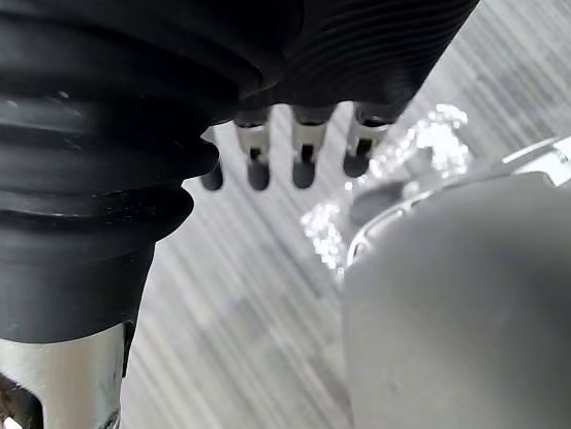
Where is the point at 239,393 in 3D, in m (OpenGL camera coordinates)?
(-0.101, -0.387, -0.661)

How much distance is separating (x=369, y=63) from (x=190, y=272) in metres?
0.64

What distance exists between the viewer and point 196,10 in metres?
0.05

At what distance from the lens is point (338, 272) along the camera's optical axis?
0.59 meters

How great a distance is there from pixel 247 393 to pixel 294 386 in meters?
0.11

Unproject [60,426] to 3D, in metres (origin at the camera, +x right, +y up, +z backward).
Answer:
(-0.052, -0.049, -0.066)

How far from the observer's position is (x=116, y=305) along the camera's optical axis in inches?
2.72

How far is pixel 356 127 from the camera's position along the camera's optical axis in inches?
5.88

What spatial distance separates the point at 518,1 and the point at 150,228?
73.7 centimetres

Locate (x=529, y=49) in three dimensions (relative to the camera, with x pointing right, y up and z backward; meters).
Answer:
(0.401, 0.273, -0.556)

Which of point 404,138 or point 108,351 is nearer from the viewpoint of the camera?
point 108,351

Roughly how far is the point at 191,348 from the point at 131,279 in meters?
0.69

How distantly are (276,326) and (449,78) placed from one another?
55.1cm

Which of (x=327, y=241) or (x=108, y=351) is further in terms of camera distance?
(x=327, y=241)

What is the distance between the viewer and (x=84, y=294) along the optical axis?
6.2 centimetres

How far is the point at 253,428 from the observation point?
2.164 feet

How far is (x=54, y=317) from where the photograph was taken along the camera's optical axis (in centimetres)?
6.0

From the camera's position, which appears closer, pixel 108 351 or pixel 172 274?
pixel 108 351

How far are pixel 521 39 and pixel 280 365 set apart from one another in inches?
28.54

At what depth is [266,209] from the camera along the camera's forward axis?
0.62 metres

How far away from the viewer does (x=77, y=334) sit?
64 mm
